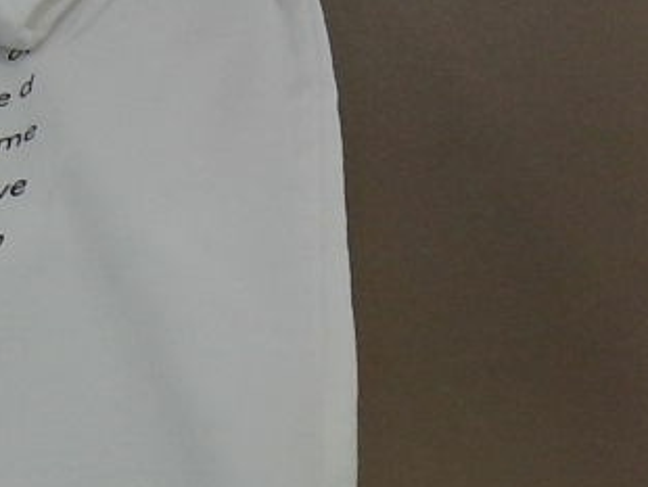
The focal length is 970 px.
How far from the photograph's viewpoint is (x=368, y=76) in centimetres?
37.6

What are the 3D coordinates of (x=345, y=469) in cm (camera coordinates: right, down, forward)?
(0.5, 5.1, 21.5)

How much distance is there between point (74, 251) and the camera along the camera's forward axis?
0.269 meters

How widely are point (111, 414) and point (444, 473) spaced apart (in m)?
0.146

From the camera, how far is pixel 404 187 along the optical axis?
0.369 metres

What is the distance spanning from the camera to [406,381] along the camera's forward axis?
35.5 cm

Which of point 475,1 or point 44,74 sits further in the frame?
point 475,1

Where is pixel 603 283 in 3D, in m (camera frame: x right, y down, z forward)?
(0.102, 0.015, 0.365)

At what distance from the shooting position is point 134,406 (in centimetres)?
24.3

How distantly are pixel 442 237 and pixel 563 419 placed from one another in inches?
3.10

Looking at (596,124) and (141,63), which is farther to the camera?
(596,124)

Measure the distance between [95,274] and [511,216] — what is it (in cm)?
17.1

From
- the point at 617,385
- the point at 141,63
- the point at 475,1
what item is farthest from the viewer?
the point at 475,1

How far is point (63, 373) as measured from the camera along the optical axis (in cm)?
25.5

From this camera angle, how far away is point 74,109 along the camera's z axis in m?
0.290

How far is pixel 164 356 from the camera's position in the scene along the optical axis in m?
0.238

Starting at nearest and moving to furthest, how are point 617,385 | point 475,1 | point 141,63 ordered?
point 141,63 < point 617,385 < point 475,1

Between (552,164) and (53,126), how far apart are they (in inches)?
7.38

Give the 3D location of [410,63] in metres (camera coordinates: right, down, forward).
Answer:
(0.033, -0.068, 0.378)

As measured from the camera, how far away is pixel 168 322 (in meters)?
0.241

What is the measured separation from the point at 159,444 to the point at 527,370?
0.169 metres

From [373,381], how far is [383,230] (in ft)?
0.185

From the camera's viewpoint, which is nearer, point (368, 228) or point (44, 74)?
point (44, 74)
